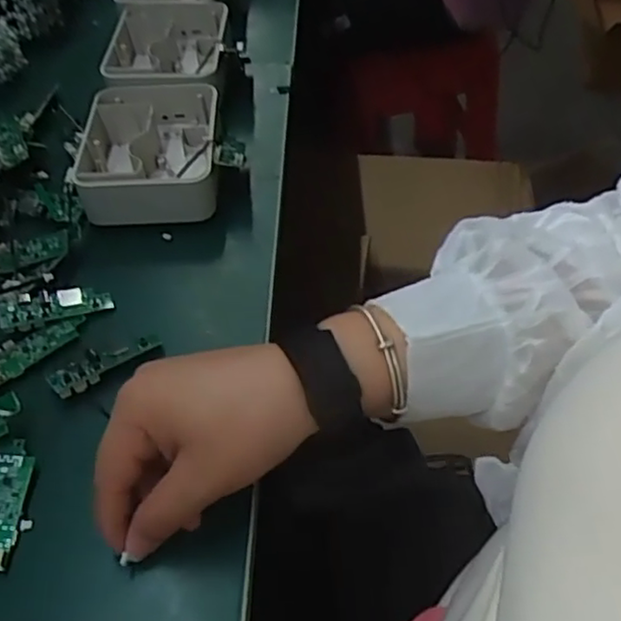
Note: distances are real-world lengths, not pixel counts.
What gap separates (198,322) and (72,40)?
39.2 centimetres

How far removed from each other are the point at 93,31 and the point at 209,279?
37.0 centimetres

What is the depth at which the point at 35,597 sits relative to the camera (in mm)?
333

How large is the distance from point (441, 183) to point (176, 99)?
0.552 m

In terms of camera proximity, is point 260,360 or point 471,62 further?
point 471,62

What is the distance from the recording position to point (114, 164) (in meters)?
0.555

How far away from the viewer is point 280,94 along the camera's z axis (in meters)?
0.600

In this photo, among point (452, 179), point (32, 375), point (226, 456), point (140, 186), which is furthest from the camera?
point (452, 179)

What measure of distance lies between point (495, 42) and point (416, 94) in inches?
9.54

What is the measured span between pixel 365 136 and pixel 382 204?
0.584 meters

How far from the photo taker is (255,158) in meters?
0.548

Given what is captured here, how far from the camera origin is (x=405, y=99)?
1.398 m

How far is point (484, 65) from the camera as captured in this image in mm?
1235

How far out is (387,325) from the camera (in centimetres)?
32.3

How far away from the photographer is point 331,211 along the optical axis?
0.911 metres

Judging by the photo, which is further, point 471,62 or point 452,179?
point 471,62

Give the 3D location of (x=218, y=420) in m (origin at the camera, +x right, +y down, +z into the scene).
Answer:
(-0.041, 0.050, 0.300)

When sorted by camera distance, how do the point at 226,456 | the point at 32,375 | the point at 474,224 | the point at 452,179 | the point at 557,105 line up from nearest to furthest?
1. the point at 226,456
2. the point at 474,224
3. the point at 32,375
4. the point at 452,179
5. the point at 557,105

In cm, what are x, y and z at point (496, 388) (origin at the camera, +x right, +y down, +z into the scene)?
(9.7, 4.0, 34.4)

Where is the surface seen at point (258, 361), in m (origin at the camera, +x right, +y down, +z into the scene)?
(-0.025, 0.024, 0.317)

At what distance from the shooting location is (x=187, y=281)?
46.8 cm

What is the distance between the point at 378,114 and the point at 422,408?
4.069ft
